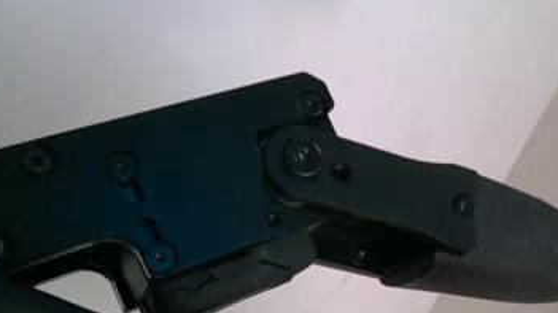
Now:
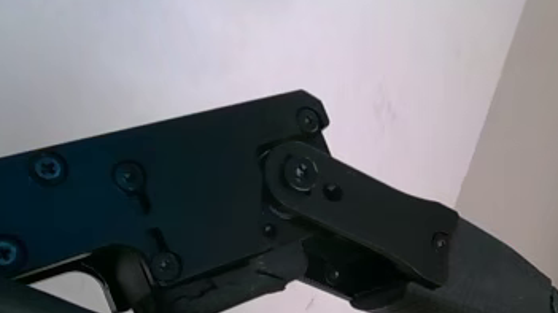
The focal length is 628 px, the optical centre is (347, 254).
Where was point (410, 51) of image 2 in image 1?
[449, 83]
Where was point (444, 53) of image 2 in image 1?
[483, 91]
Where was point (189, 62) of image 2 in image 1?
[225, 51]
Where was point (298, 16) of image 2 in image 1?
[343, 27]
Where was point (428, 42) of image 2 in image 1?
[469, 77]
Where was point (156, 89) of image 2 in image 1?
[186, 70]
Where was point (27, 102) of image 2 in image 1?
[55, 57]
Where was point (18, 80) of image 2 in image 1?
[50, 34]
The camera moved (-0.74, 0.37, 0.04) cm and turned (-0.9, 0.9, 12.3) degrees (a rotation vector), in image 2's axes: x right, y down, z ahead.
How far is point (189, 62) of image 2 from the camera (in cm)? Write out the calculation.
Same point in image 1: (225, 51)
Lens distortion: small
Without the rotation = (225, 51) rotated by (0.9, -0.9, -12.3) degrees = (172, 71)
Shift in x = 172 - 189 = -17 px
Pixels from centre = 172 - 347 = -175 px
Depth = (focal length · move right - pixels from centre · move ahead) / shift = (628 · (-0.74) - (-175) · 0.04) / (-17) = (-464.72 - (-7)) / (-17) = -457.72 / (-17) = 26.9 cm
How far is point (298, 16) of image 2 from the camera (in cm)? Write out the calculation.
Same point in image 1: (343, 27)
Lens distortion: small
Without the rotation = (343, 27) rotated by (0.9, -0.9, -12.3) degrees = (284, 23)
Shift in x = 284 - 298 = -14 px
Pixels from centre = 284 - 347 = -63 px
Depth = (focal length · move right - pixels from centre · move ahead) / shift = (628 · (-0.74) - (-63) · 0.04) / (-14) = (-464.72 - (-2.52)) / (-14) = -462.2 / (-14) = 33.0 cm
